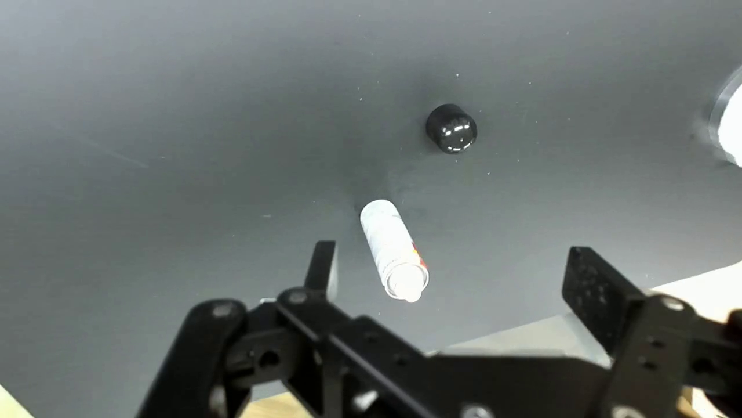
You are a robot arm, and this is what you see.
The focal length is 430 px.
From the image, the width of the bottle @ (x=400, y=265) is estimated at 5.1 centimetres.
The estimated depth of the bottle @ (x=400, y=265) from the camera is 46.6 centimetres.
